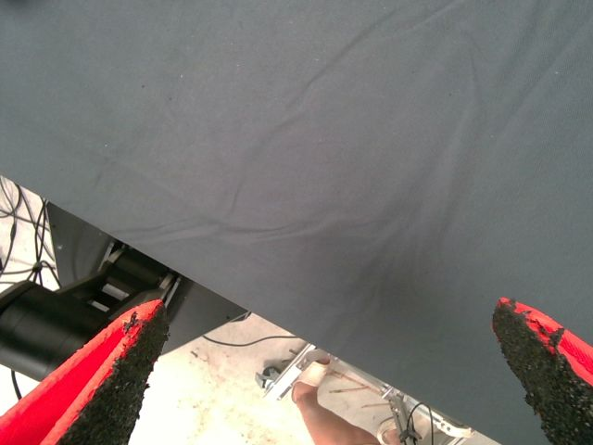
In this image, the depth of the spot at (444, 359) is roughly 37 cm.
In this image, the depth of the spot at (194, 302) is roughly 95 cm.
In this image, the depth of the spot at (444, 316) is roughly 36 cm.
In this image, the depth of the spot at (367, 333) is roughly 36 cm.
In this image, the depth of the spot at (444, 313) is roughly 36 cm.
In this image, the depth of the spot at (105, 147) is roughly 31 cm.
